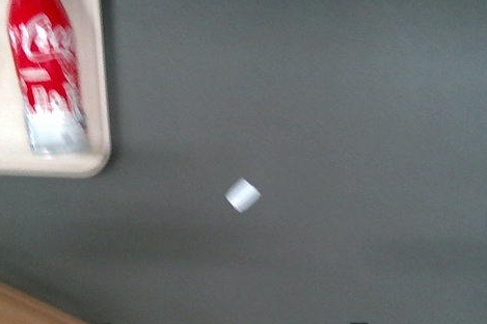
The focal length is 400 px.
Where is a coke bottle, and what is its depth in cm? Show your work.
Pixel: (41, 31)
Opposite edges: (13, 51), (74, 43)
Span in the image = sqrt((74 - 13)**2 + (51 - 43)**2) = 62 px
Physical span ~ 5.1 cm
Depth = focal length * physical span / span in the image = 400 * 5.1 / 62 = 32.9 cm
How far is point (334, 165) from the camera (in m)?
0.402
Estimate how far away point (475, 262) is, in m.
0.426
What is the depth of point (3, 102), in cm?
39.9
